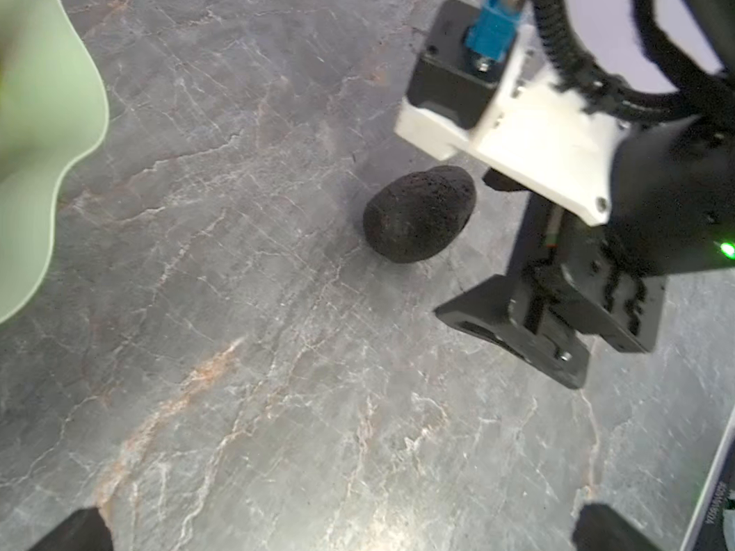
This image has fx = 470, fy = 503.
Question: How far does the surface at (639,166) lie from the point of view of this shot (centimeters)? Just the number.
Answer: 18.7

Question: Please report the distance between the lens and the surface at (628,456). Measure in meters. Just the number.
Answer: 0.369

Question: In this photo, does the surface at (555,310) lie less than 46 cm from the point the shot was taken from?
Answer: yes

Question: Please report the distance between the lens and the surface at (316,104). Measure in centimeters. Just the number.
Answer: 31.8

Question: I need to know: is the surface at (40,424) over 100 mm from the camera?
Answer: yes

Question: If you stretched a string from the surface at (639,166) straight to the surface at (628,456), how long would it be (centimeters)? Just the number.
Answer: 26.2

